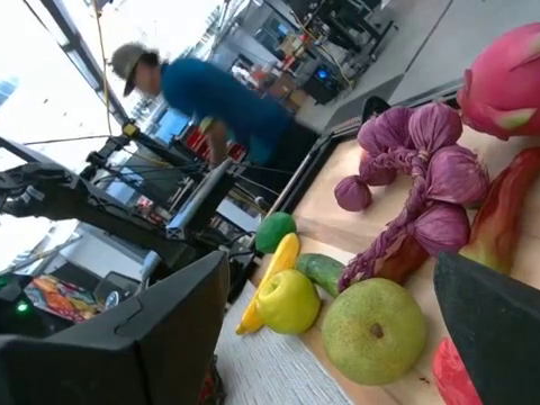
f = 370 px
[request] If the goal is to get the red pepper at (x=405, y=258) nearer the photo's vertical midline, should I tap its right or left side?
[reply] right
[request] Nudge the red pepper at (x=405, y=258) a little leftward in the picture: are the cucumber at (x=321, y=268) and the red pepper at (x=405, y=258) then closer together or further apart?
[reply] closer together
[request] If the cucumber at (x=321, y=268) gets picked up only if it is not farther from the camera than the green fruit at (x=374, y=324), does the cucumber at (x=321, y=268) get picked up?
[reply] no
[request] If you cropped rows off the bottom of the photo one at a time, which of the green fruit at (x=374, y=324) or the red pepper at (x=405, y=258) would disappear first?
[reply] the green fruit
